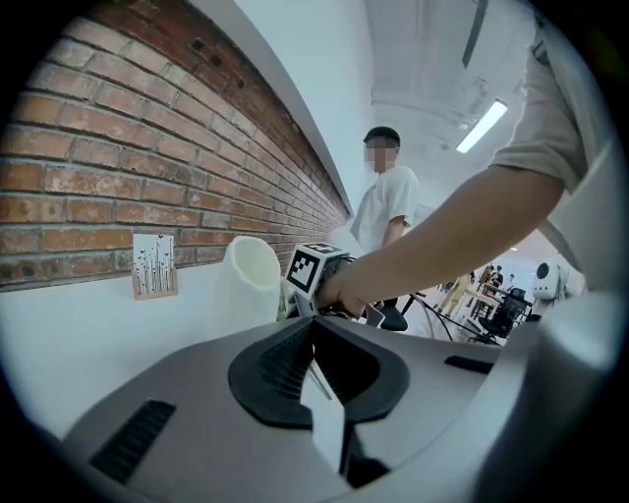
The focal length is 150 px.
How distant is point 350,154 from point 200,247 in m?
1.327

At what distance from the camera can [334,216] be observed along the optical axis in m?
1.919

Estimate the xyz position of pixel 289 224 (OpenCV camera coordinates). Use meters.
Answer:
(-0.144, -0.148, 0.912)

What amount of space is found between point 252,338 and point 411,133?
3249mm

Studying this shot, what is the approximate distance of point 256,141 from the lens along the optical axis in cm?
46.5

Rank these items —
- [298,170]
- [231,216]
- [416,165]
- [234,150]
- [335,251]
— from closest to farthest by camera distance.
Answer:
1. [335,251]
2. [234,150]
3. [231,216]
4. [298,170]
5. [416,165]

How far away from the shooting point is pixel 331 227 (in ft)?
6.397

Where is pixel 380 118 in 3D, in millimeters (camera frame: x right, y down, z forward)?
(1134, -2160, 1862)

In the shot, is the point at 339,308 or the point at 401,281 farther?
the point at 339,308

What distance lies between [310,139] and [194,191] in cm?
63.1

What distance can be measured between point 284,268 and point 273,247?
264 millimetres

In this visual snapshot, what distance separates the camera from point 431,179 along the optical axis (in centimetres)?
246.5

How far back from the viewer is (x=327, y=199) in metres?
1.443

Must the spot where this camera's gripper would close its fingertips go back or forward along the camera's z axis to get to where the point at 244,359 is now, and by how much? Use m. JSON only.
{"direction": "back", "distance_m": 0.055}

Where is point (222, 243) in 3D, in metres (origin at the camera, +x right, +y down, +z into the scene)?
(-0.332, -0.018, 0.500)

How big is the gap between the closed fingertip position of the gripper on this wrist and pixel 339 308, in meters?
0.099

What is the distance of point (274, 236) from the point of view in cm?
80.5

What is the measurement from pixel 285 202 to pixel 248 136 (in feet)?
1.327

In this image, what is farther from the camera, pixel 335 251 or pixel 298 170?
pixel 298 170

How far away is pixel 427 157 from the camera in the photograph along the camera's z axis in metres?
2.299

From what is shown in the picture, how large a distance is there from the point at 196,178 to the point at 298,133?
57.4 centimetres

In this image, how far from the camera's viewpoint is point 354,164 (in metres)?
1.435

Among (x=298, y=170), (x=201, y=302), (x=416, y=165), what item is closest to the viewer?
(x=201, y=302)

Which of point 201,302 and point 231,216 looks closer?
point 201,302

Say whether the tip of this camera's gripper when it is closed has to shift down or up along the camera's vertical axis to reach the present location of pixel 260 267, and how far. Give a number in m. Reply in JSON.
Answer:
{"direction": "up", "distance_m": 0.033}

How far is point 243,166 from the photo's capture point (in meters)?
0.464

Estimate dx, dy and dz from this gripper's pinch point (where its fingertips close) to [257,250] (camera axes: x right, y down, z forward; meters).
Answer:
(-0.064, -0.051, 0.037)
